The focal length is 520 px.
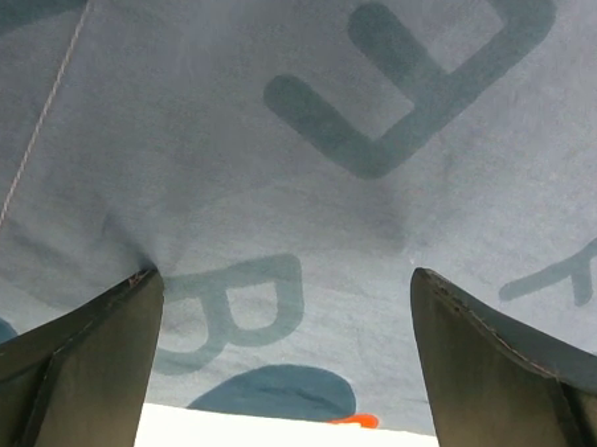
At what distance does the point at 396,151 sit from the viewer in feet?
0.43

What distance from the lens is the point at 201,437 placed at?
21.2cm

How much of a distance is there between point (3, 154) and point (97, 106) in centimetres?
2.4

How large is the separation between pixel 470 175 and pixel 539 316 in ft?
0.28

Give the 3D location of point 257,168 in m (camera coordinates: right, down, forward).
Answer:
(-0.010, -0.014, 0.127)

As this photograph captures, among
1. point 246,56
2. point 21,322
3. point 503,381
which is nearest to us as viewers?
point 503,381

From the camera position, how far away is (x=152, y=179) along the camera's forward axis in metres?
0.12

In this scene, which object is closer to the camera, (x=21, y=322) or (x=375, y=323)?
(x=21, y=322)

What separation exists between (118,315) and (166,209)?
0.098 ft

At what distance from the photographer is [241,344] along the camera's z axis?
17.4 cm

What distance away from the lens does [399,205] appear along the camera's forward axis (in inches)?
5.70

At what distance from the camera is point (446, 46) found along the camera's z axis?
115mm

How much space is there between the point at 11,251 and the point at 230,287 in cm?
6.0

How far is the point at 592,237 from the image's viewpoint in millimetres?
172

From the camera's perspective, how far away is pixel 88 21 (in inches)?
3.77

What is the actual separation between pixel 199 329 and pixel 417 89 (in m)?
0.10

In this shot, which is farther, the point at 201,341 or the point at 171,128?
the point at 201,341

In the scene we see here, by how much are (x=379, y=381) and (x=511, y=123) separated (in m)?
0.12

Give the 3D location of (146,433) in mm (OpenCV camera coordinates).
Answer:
(-60, 82, 202)

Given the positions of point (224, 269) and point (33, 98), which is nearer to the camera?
point (33, 98)

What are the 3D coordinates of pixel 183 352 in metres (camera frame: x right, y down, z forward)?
(-0.038, 0.043, 0.170)

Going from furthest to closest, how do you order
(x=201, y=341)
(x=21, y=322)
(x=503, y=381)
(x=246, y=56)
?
(x=201, y=341), (x=21, y=322), (x=246, y=56), (x=503, y=381)

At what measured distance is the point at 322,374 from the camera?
0.20 m
